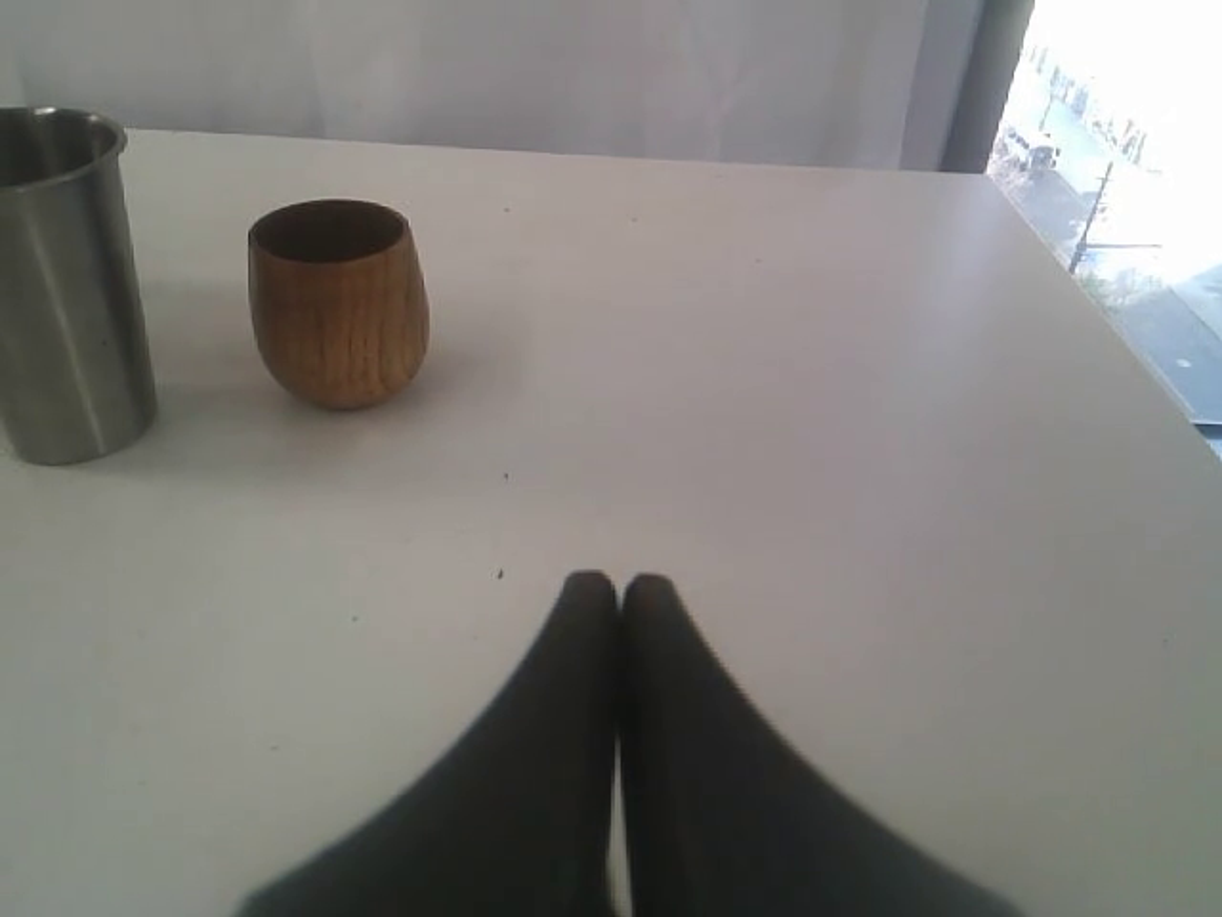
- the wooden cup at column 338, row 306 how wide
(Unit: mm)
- 80 millimetres
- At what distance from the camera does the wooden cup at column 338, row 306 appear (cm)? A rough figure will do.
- 42 centimetres
